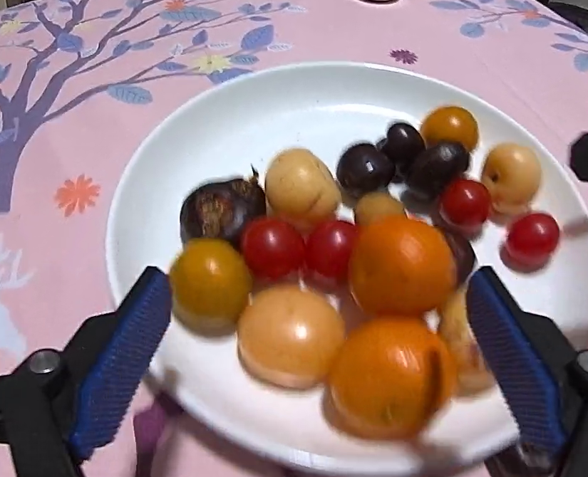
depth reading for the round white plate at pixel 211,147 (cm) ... 26
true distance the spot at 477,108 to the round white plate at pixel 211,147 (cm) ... 18
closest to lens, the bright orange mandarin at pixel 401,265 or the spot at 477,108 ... bright orange mandarin at pixel 401,265
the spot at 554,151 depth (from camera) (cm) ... 29
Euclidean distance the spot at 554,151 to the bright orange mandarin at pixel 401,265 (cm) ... 21
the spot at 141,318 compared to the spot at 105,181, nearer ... spot at 141,318
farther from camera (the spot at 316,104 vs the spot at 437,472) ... spot at 316,104
